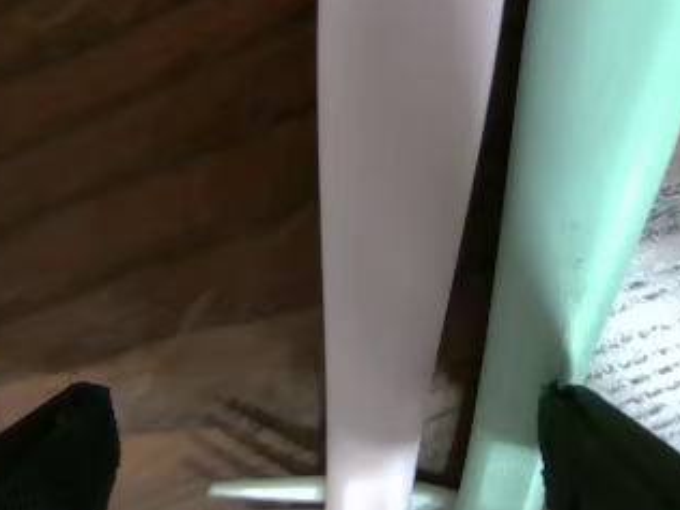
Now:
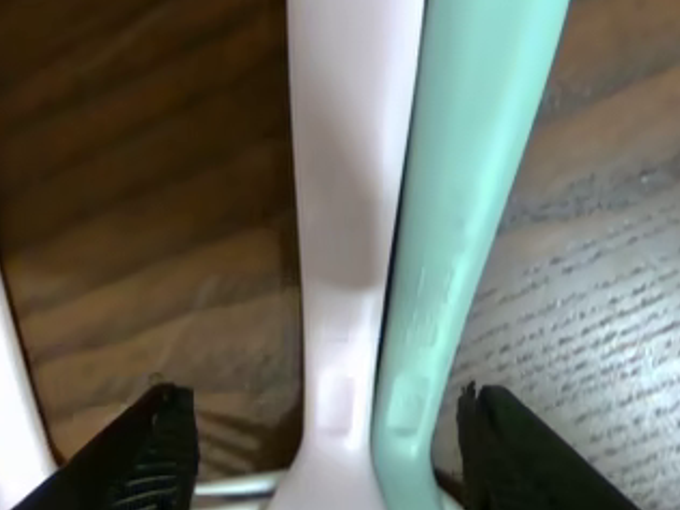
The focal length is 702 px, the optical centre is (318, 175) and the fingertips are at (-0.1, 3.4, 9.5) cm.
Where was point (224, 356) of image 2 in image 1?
[221, 387]
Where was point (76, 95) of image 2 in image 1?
[34, 57]
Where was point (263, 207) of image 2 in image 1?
[274, 207]
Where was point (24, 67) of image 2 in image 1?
out of view
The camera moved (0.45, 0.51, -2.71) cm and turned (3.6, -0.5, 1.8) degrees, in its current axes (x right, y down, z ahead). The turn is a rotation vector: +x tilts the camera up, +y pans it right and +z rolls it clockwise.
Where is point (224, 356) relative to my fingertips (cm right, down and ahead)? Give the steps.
In image 1: (221, 387)
Lens distortion: small
With the camera's turn undone = (221, 387) rotated by (-3.6, 0.5, -1.8) degrees = (233, 439)
Disparity in y = 439 - 356 = 83 px
Pixels from centre = 439 - 175 = 264 px
Depth = (focal length * move down - pixels from centre * move ahead) / disparity = (702 * 0.51 - 264 * (-2.71)) / 83 = (358.02 - (-715.44)) / 83 = 1073.46 / 83 = 12.9 cm
Right of the camera = (x - centre x) * depth / focal length = (224 - 318) * 12.9 / 702 = -1.7 cm
Down from the camera = (y - centre y) * depth / focal length = (356 - 175) * 12.9 / 702 = 3.3 cm
Offset = (right, down, depth) - fingertips = (-1.7, 3.3, 12.9) - (-0.1, 3.4, 9.5) = (-1.6, -0.1, 3.4) cm
If I closed now, would that point be between the fingertips? no
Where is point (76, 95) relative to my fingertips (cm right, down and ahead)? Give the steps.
In image 1: (34, 57)
Lens distortion: small
With the camera's turn undone = (34, 57) rotated by (-3.6, 0.5, -1.8) degrees = (41, 111)
Disparity in x = 41 - 76 = -35 px
Pixels from centre = 41 - 318 = -277 px
Depth = (focal length * move right - pixels from centre * move ahead) / disparity = (702 * 0.45 - (-277) * (-2.71)) / (-35) = (315.9 - 750.67) / (-35) = -434.77 / (-35) = 12.4 cm
Right of the camera = (x - centre x) * depth / focal length = (76 - 318) * 12.4 / 702 = -4.3 cm
Down from the camera = (y - centre y) * depth / focal length = (95 - 175) * 12.4 / 702 = -1.4 cm
Offset = (right, down, depth) - fingertips = (-4.3, -1.4, 12.4) - (-0.1, 3.4, 9.5) = (-4.2, -4.8, 2.9) cm
If I closed now, would that point be between the fingertips? no
